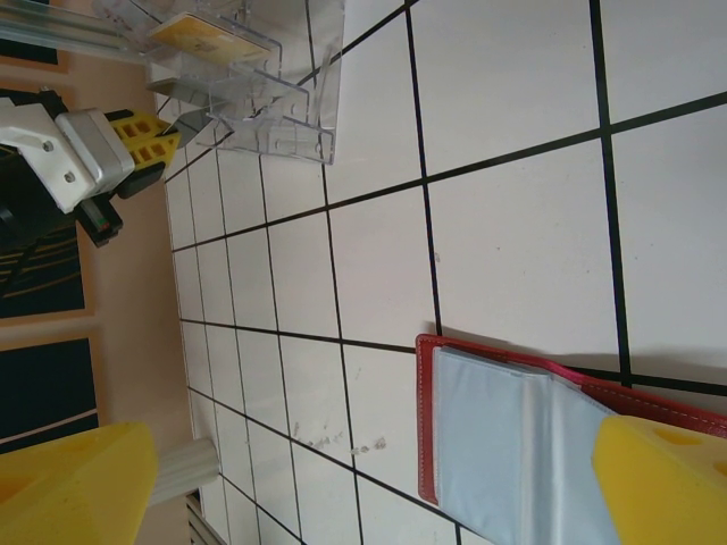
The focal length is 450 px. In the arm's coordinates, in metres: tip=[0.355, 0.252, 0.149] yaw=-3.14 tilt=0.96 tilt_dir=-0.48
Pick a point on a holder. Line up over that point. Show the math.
Holder: pixel (511, 443)
Going straight down, the gripper lands at: (641, 344)
Gap right in the picture ~ -0.053 m
Gap up in the picture ~ -0.056 m
Picture right, in the arm's axes = (cos(yaw), sin(yaw)) = (cos(-3.14), sin(-3.14)) = (-1.000, -0.002)
Picture up, in the arm's axes = (-sin(yaw), cos(yaw)) = (0.002, -1.000)
Move = gap right * picture right + gap up * picture up = -0.053 * (-1.000, -0.002) + (-0.056) * (0.002, -1.000) = (0.053, 0.056) m
Target = tip + move = (0.355, 0.252) + (0.053, 0.056) = (0.408, 0.308) m
Distance to move = sqrt(0.053**2 + 0.056**2) = 0.077 m
Lined up before moving (within 0.02 m)? 0.077 >= 0.02, so no
